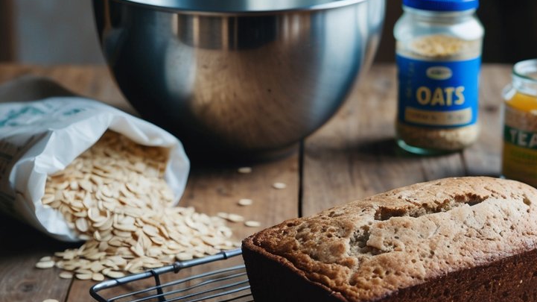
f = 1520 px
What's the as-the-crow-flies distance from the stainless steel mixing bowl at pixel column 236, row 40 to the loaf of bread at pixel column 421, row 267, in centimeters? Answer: 30.8
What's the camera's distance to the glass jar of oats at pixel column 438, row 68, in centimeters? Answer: 121.6
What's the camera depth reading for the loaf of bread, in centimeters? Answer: 92.1
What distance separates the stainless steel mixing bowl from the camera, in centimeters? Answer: 116.3
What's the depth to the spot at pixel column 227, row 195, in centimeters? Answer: 118.2
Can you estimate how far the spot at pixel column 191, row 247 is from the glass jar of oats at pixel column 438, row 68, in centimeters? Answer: 26.6
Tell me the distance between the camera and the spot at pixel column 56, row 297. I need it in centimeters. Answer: 102.8
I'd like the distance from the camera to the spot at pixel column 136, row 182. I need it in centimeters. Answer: 112.9
